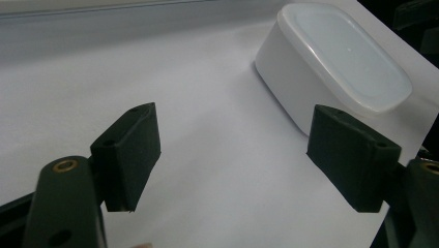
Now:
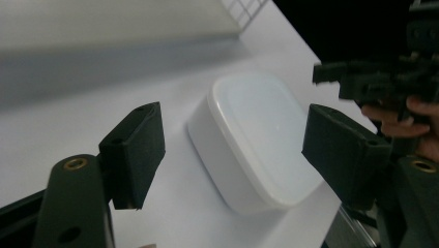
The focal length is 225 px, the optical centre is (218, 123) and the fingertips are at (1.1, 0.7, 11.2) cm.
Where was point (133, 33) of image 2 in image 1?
out of view
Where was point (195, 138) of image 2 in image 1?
[264, 72]
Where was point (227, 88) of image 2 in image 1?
[296, 12]
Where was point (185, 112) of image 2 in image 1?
[251, 52]
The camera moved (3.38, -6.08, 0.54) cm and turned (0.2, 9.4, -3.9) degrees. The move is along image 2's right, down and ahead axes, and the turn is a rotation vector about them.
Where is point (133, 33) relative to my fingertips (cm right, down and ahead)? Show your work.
In image 1: out of view, so can't triangulate
Estimated depth ≈ 23.2 cm
Right of the camera ≈ -8.9 cm
Down from the camera ≈ -9.4 cm
Offset = (right, down, depth) − fingertips = (-8.9, -9.4, 23.2) − (1.1, 0.7, 11.2) = (-10.0, -10.1, 12.0) cm
Would the fingertips close on that exact spot? no
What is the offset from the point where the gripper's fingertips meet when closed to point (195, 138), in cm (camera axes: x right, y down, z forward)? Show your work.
In image 1: (264, 72)
Lens distortion: small
Corrected for the turn = (264, 72) rotated by (-0.2, -9.4, 3.9) degrees = (230, 76)
Disparity in y = 76 − 138 = -62 px
Pixels from centre = 76 − 123 = -47 px
Depth = (focal length × move down − pixels from centre × move ahead) / disparity = (225 × (-6.08) − (-47) × 0.54) / (-62) = (-1368 − (-25.38)) / (-62) = -1342.62 / (-62) = 21.7 cm
Right of the camera = (x − centre x) × depth / focal length = (195 − 218) × 21.7 / 225 = -2.2 cm
Down from the camera = (y − centre y) × depth / focal length = (138 − 123) × 21.7 / 225 = 1.4 cm
Offset = (right, down, depth) − fingertips = (-2.2, 1.4, 21.7) − (1.1, 0.7, 11.2) = (-3.3, 0.7, 10.5) cm
Would the fingertips close on that exact spot? no
